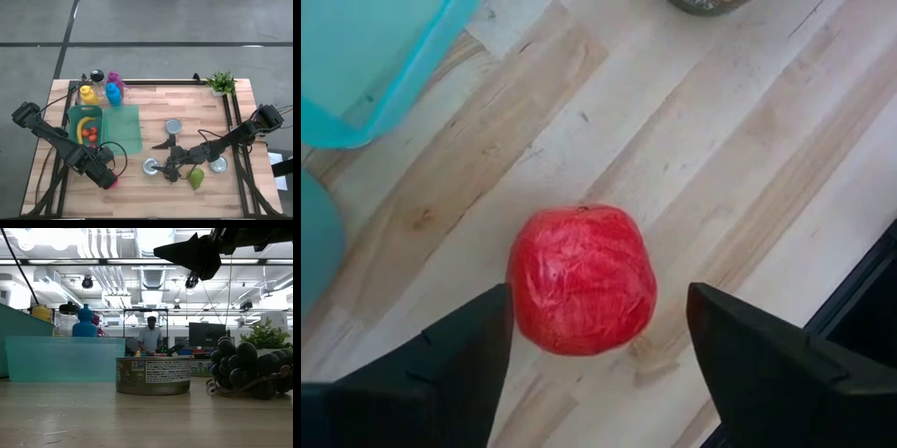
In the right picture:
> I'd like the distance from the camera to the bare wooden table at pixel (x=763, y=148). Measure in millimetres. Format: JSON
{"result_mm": 274}
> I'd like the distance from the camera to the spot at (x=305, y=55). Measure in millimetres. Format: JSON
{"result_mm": 200}
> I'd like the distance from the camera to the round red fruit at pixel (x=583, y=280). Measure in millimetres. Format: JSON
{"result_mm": 178}
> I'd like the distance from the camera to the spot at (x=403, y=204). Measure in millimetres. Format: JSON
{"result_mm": 222}
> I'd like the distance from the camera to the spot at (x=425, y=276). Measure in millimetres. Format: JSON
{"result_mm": 231}
